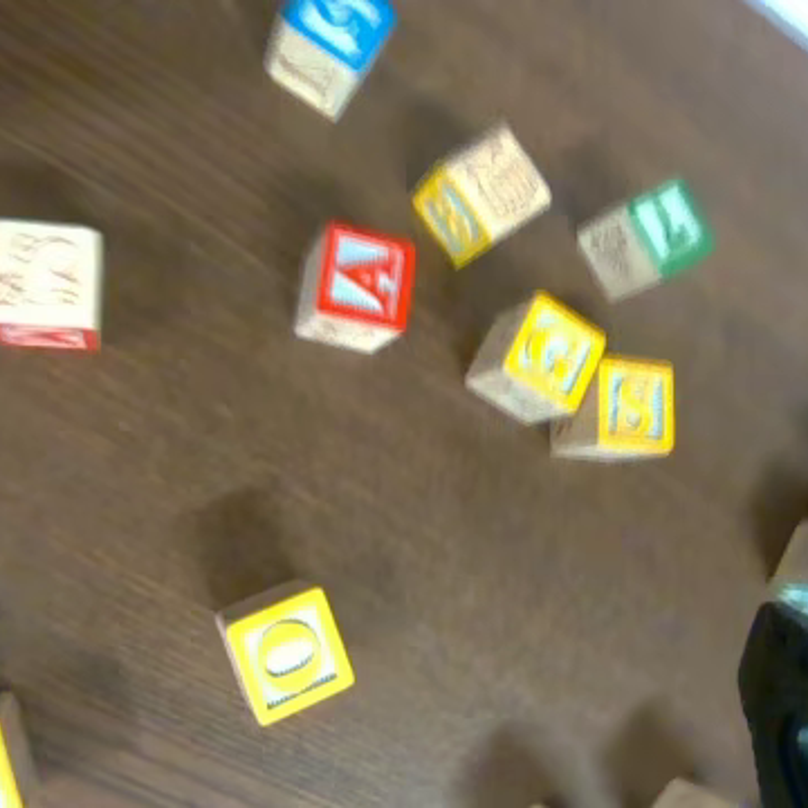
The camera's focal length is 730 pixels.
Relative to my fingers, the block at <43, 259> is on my left.
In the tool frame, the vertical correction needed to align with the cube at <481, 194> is 3 cm up.
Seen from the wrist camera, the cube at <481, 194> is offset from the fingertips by 5 cm to the right.
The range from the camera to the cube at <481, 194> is 25 cm.
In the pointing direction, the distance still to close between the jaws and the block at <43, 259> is 13 cm.
